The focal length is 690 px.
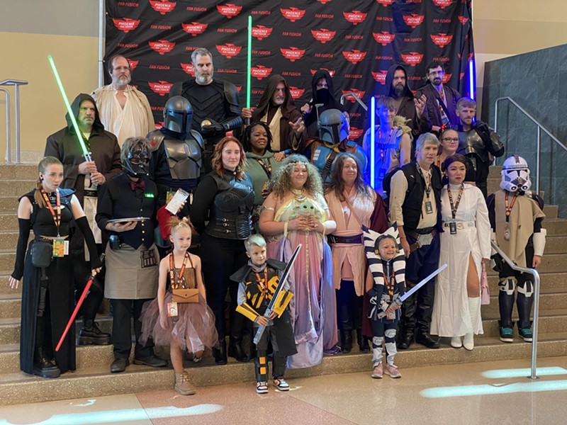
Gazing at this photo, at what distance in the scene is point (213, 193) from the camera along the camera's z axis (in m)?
4.64

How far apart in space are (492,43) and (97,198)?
602 cm

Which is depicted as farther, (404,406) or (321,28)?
(321,28)

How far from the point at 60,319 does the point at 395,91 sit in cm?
357

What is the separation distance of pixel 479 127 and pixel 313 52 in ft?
7.98

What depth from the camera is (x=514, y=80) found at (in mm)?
8250

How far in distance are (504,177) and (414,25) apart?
126 inches

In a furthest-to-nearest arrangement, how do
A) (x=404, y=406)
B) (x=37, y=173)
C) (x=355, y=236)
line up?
(x=37, y=173) > (x=355, y=236) > (x=404, y=406)

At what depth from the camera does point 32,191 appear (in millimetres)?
4371

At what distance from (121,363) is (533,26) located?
23.1 feet

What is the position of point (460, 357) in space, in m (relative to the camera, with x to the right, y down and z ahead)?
(1.36, 1.11, 5.33)

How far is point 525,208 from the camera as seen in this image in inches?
221

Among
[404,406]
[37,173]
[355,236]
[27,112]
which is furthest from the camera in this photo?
[27,112]

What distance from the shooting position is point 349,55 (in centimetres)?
802

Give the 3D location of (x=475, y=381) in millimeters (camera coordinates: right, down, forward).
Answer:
(1345, 1182, 4852)

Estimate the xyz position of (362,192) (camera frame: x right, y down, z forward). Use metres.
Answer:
(0.58, -0.15, 5.12)

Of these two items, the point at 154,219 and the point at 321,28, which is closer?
the point at 154,219

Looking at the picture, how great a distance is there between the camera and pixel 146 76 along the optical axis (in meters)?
7.32

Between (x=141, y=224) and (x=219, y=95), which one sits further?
(x=219, y=95)

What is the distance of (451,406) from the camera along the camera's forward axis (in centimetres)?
433

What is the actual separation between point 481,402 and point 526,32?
6036 millimetres

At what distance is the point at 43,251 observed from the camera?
4219mm

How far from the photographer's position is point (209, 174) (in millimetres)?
4715
